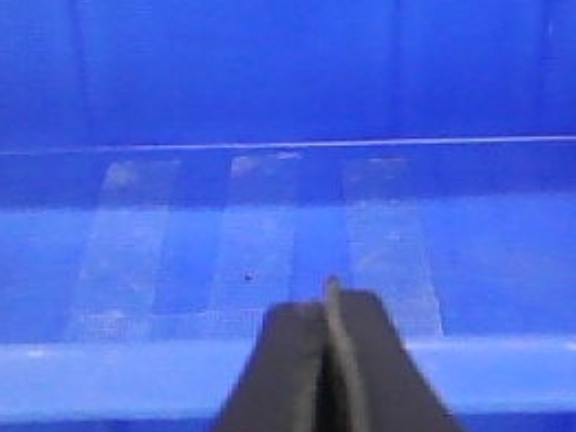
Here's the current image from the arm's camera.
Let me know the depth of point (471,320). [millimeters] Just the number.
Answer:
402
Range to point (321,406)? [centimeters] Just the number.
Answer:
9.4
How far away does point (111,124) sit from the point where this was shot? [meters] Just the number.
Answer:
0.490
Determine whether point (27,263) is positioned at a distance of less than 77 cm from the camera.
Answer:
yes
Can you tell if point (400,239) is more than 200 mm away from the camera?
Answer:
yes
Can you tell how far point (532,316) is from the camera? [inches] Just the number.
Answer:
15.9
